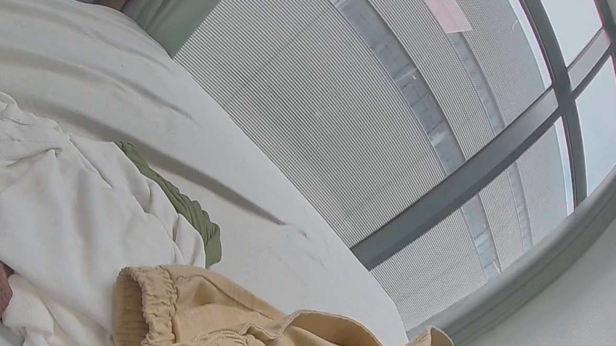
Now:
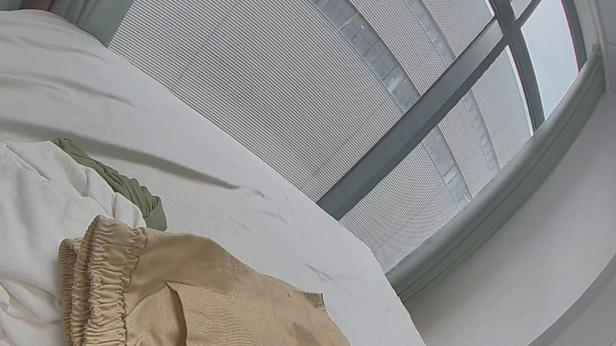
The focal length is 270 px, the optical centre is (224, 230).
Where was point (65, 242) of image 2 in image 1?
[127, 270]
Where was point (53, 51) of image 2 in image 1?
[123, 52]
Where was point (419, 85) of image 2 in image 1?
[463, 145]
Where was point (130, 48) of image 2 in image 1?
[192, 65]
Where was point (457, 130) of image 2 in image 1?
[495, 194]
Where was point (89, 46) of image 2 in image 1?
[157, 53]
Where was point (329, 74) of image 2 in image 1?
[384, 123]
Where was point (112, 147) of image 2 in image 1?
[172, 160]
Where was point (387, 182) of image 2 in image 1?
[424, 240]
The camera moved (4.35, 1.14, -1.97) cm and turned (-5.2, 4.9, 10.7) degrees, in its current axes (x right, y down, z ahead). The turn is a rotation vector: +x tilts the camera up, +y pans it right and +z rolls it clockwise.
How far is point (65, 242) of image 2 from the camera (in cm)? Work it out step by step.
In image 1: (127, 270)
Lens distortion: too large to triangulate
Depth by eye ~ 15.6 cm
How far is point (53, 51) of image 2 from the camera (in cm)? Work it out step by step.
In image 1: (123, 52)
Lens distortion: too large to triangulate
Depth by eye ~ 49.4 cm
